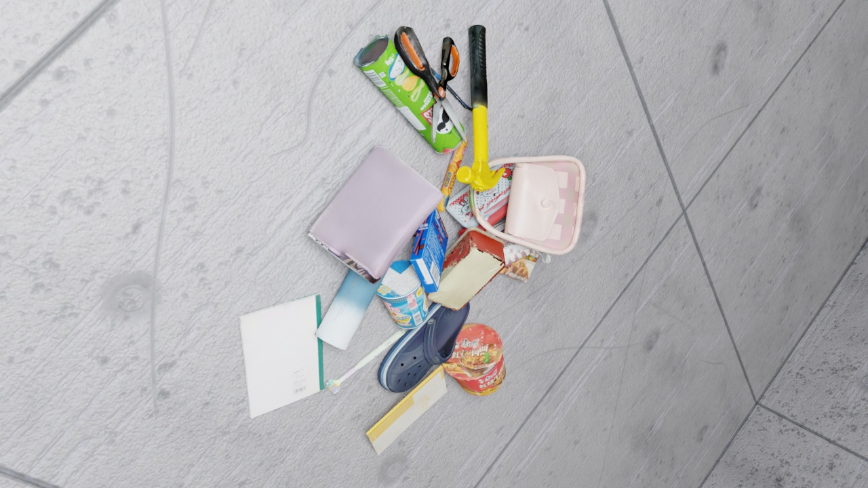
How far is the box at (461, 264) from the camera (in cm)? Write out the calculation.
Opposite edges: (487, 233), (433, 302)
Real size parallel to the image plane: about 17.1 cm
Size in pixels = sqrt((487 - 433)^2 + (302 - 233)^2) = 88 px
Focal length: about 620 px
Depth = focal length * real size / size in pixels = 620 * 17.1 / 88 = 120.5 cm
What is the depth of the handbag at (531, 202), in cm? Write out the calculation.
Opposite edges: (469, 202), (584, 202)
Real size parallel to the image plane: about 22.2 cm
Size in pixels = 584 - 469 = 115 px
Depth = focal length * real size / size in pixels = 620 * 22.2 / 115 = 119.7 cm
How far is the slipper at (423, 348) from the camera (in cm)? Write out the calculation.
Opposite edges: (383, 388), (469, 303)
Real size parallel to the image plane: about 24.8 cm
Size in pixels = sqrt((469 - 383)^2 + (388 - 303)^2) = 121 px
Depth = focal length * real size / size in pixels = 620 * 24.8 / 121 = 127.1 cm
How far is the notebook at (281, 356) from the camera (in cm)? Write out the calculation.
Opposite edges: (318, 295), (251, 417)
Real size parallel to the image plane: about 24.9 cm
Size in pixels = sqrt((318 - 251)^2 + (417 - 295)^2) = 139 px
Depth = focal length * real size / size in pixels = 620 * 24.9 / 139 = 111.1 cm
